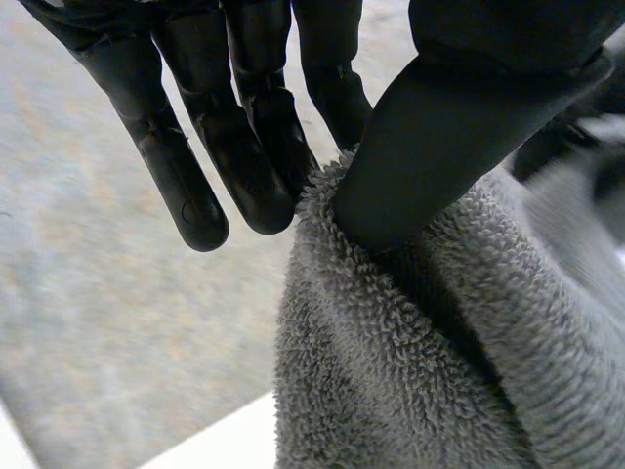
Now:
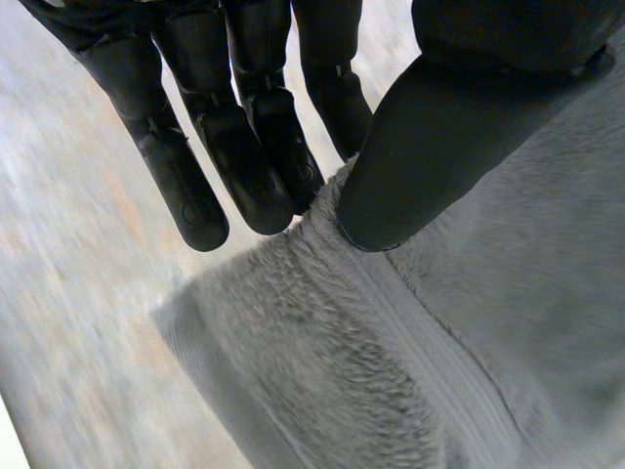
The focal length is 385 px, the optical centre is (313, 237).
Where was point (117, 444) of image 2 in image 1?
[12, 280]
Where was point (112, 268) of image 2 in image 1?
[7, 145]
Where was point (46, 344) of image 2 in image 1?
out of view
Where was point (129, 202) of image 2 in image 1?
[24, 91]
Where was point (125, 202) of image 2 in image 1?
[20, 91]
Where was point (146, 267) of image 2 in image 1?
[40, 149]
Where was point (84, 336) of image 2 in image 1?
out of view
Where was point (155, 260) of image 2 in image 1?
[48, 145]
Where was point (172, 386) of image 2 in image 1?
[60, 243]
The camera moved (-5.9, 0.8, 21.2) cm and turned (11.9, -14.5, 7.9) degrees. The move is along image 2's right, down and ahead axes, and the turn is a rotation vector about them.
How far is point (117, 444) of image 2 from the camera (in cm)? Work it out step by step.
Same point in image 1: (12, 280)
Lens distortion: small
Without the rotation = (12, 280) rotated by (-11.9, 14.5, -7.9) degrees = (147, 383)
Parallax in y = 383 − 444 = -61 px
Pixels from centre = 383 − 237 = 146 px
Depth = (focal length × move down − pixels from centre × move ahead) / parallax = (385 × 0.8 − 146 × 21.2) / (-61) = (308 − 3095.2) / (-61) = -2787.2 / (-61) = 45.7 cm
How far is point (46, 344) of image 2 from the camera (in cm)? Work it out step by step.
Same point in image 1: out of view, so can't triangulate
Depth ≈ 47.0 cm
